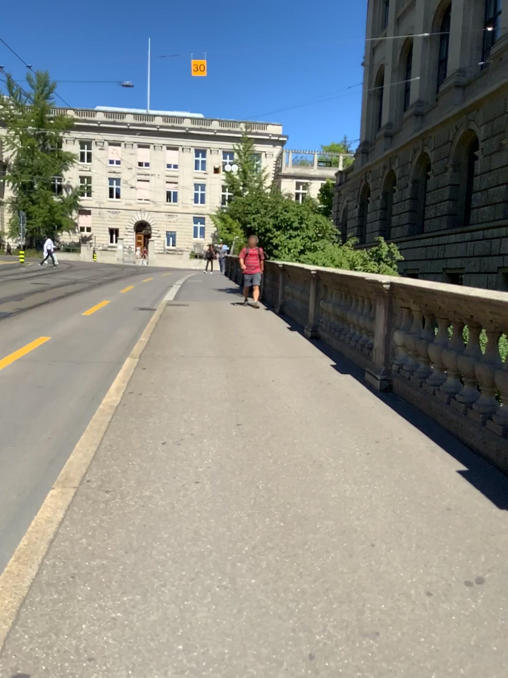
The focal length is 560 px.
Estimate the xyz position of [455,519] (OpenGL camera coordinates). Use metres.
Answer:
(1.01, -0.92, -2.84)

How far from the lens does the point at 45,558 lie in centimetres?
246

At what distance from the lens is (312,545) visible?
2.61 m

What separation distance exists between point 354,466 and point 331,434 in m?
0.56

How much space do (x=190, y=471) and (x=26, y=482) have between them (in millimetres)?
984

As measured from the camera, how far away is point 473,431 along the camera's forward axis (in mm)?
3797

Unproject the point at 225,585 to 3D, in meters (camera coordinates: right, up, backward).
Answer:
(-0.12, -1.01, -2.29)

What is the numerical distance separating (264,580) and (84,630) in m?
0.73

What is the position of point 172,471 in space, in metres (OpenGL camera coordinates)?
(-0.50, -0.80, -3.36)

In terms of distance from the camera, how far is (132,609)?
2129mm

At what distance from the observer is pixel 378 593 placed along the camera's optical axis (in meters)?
2.25

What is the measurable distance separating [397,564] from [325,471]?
3.33 ft

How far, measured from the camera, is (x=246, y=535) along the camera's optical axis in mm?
2699

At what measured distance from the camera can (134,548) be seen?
255 centimetres

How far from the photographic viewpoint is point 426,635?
201cm

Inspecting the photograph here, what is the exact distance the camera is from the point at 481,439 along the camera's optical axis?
368 cm
